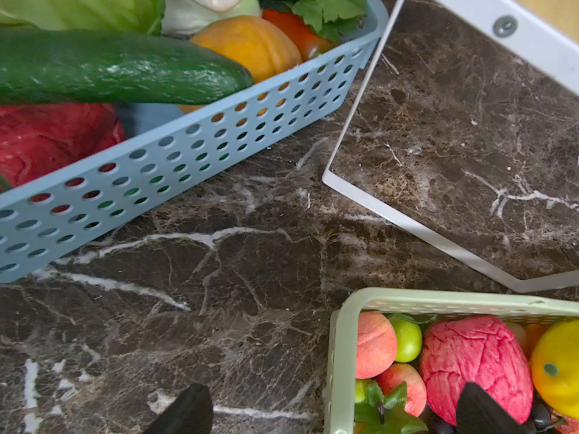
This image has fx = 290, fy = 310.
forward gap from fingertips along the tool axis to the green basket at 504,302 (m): 0.07
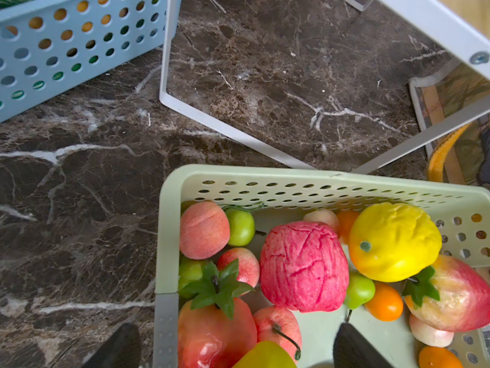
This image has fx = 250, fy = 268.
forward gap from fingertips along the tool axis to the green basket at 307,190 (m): 0.11
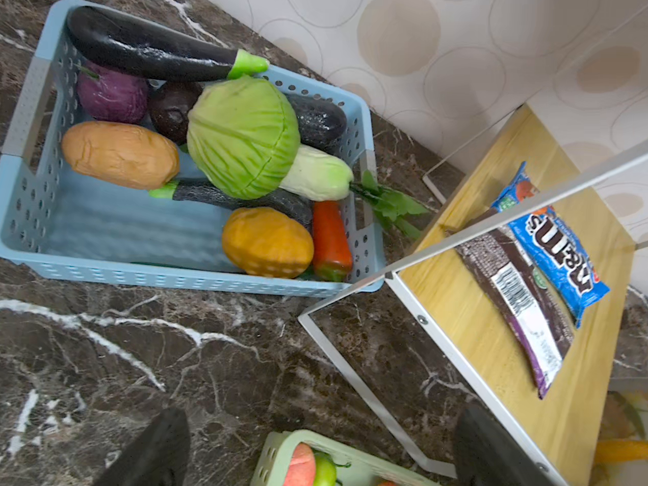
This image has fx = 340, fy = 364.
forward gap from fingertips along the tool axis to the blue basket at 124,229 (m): 0.22
